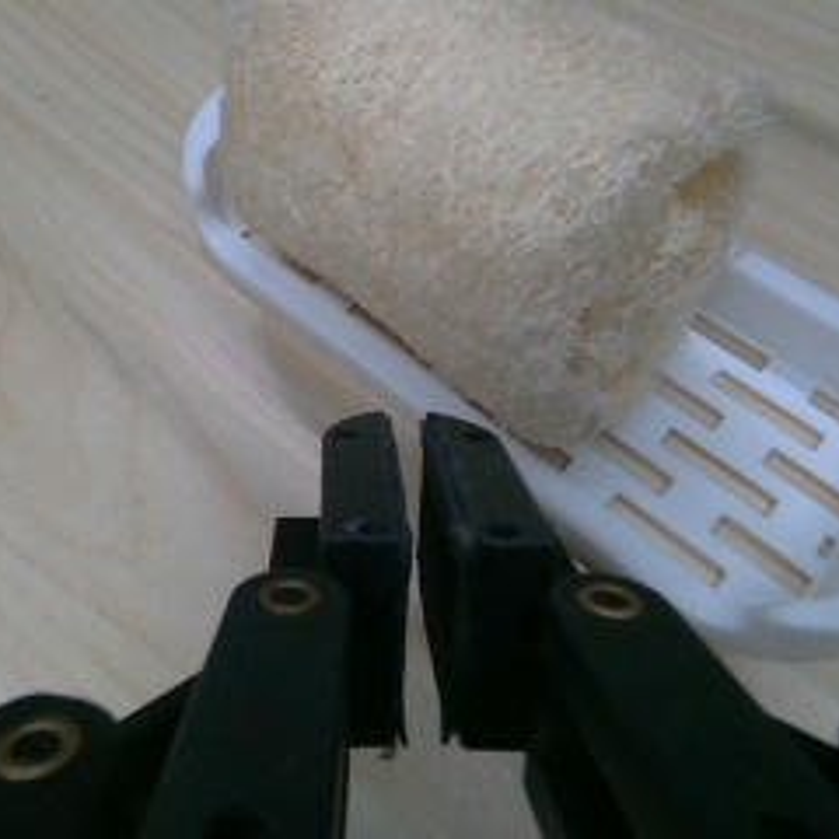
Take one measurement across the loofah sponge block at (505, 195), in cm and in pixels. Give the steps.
True size ≈ 8.7 cm
Opposite edges: (231, 58), (700, 293)
Size in the image = √((700 − 231)² + (293 − 58)²) = 525 px
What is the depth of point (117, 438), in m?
0.148
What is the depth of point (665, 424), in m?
0.144
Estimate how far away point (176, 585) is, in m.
0.134
